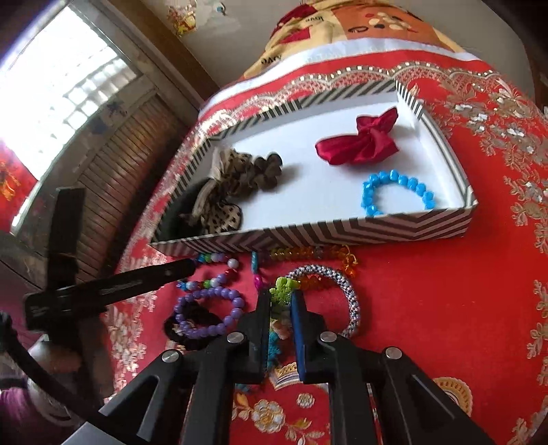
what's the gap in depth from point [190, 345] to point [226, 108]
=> 0.235 metres.
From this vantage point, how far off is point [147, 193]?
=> 0.552 metres.
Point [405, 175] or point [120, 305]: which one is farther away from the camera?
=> Point [120, 305].
